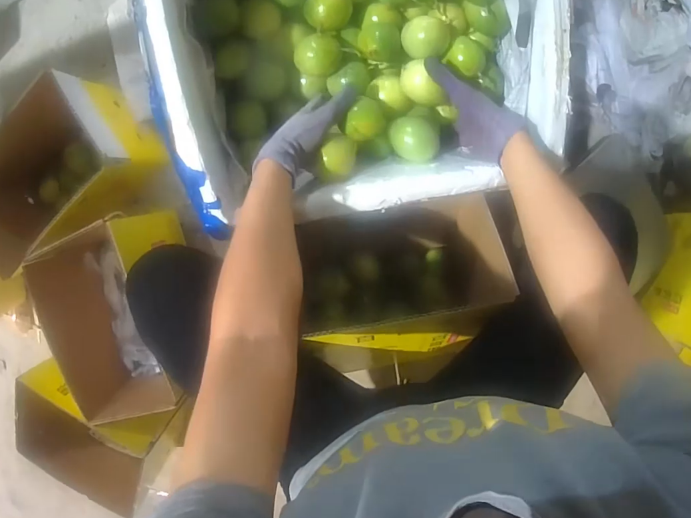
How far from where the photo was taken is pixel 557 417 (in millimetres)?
220

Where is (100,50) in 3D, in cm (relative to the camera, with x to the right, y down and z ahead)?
(-50.3, -43.8, 65.2)

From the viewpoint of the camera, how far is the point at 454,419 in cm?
25.3

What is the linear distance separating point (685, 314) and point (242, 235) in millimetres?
804

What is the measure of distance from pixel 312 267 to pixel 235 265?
0.965 feet

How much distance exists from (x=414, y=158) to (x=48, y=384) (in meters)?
0.653

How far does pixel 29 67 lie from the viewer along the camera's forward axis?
635 millimetres

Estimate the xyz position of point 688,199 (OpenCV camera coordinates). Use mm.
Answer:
(863, -165, 752)

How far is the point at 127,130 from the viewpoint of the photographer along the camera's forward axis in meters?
0.633

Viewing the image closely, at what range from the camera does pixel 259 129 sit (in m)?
0.525

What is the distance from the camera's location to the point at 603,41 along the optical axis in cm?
63.4

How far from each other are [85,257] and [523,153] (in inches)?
28.08

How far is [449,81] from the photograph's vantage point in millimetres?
422

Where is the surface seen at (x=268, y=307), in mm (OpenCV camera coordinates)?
(-65, 40, 338)

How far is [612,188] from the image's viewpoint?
2.063 feet

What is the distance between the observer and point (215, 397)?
0.262 metres
